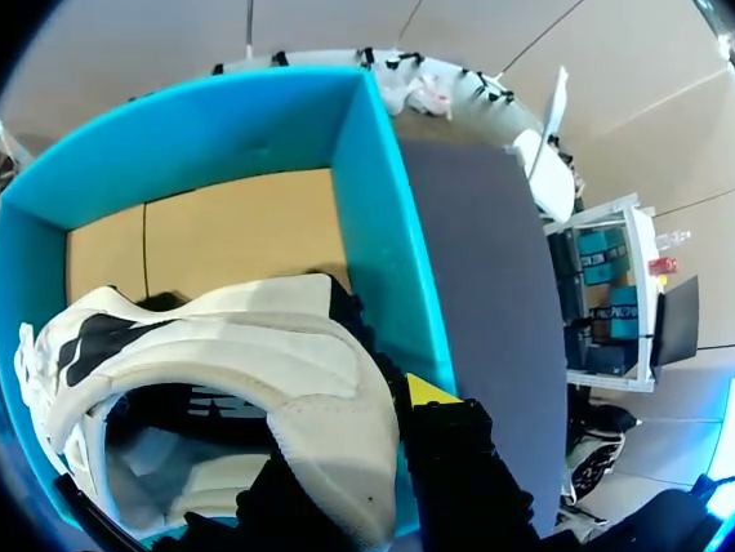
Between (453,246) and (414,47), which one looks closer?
(453,246)

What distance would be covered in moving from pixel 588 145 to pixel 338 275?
2.226 meters

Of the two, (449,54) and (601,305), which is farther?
(449,54)

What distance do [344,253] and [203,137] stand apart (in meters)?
0.170

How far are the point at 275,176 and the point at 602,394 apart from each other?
6.833 ft

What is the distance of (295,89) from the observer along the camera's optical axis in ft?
0.482

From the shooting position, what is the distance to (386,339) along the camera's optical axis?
0.644 ft

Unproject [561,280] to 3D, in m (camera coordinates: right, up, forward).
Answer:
(0.937, -0.022, 1.074)

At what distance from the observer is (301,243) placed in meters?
0.254

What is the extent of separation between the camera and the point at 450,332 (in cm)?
28.9

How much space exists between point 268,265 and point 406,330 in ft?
0.490

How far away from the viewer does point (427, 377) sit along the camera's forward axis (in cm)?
14.1

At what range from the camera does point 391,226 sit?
0.500ft

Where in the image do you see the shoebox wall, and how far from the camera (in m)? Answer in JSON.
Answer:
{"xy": [386, 231], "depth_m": 0.160}

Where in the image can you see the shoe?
[250, 346]

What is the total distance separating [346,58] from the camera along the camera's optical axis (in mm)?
1219

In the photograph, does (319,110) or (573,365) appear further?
(573,365)

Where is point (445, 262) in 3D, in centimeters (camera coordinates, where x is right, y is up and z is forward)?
(8.8, 1.5, 29.9)

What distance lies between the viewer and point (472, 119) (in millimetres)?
1431
